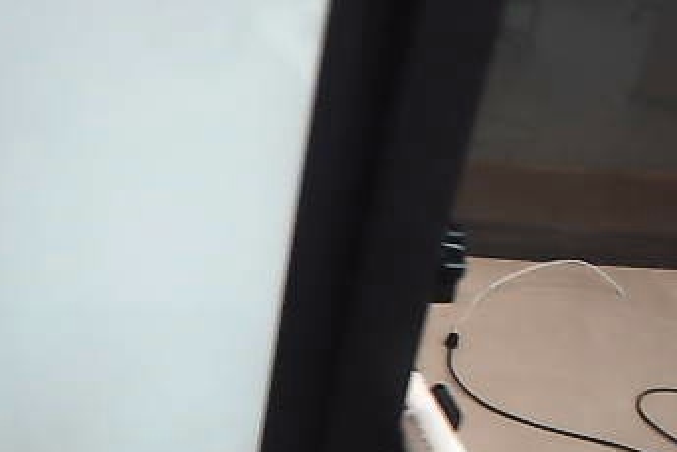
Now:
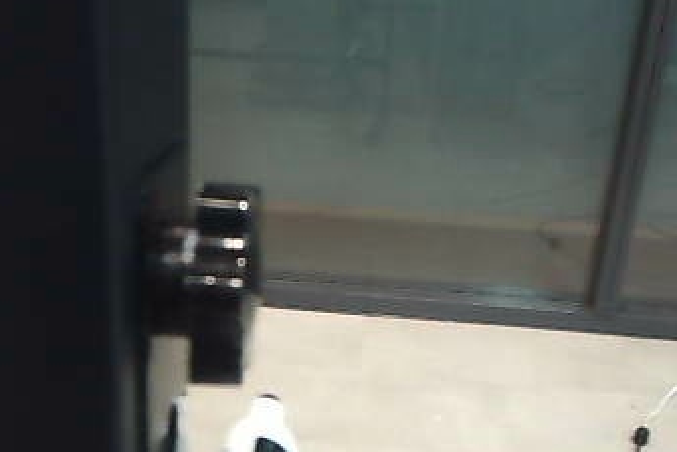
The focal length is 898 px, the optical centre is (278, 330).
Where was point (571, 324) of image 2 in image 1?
hidden
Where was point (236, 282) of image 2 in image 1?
[452, 257]
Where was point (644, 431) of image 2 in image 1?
[454, 336]
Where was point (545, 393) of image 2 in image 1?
hidden
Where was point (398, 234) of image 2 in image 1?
hidden
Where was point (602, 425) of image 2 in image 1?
hidden
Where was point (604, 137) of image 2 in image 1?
hidden
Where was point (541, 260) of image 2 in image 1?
hidden
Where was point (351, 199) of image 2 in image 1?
hidden
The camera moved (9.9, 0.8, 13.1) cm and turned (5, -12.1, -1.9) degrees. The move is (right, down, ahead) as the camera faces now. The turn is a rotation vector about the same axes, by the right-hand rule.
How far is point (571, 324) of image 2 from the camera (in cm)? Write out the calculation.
In image 1: hidden, so can't triangulate
Estimated depth ≈ 219.6 cm
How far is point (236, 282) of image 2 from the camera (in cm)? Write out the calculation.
In image 1: (452, 257)
Lens distortion: small
With the camera's turn undone = (452, 257) rotated by (-5, 12.1, 1.9) degrees = (661, 343)
Disparity in x = 661 − 236 = 425 px
Pixels from centre = 661 − 278 = 383 px
Depth = (focal length × move right − pixels from centre × move ahead) / disparity = (898 × 9.9 − 383 × 13.1) / 425 = (8890.2 − 5017.3) / 425 = 3872.9 / 425 = 9.1 cm
